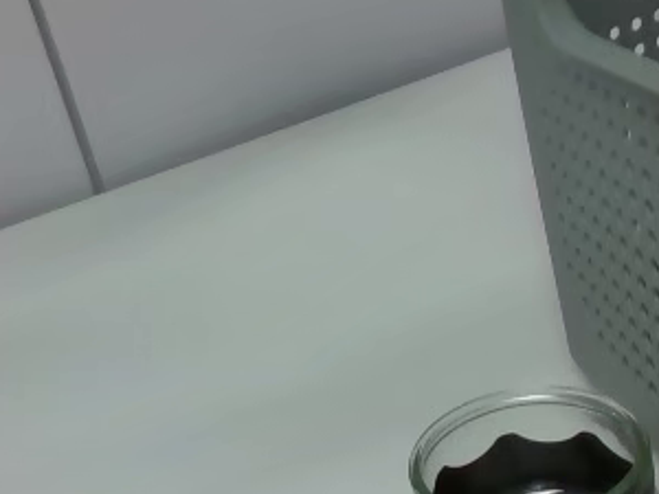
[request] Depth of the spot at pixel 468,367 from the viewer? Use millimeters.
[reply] 570 mm
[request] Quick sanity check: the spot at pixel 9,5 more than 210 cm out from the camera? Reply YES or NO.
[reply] NO
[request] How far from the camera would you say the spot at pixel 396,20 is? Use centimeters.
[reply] 91.4 cm
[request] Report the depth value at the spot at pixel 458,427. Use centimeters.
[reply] 45.0 cm
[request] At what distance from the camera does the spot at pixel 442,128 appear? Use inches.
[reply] 32.2 in
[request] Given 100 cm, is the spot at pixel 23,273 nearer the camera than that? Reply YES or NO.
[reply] YES
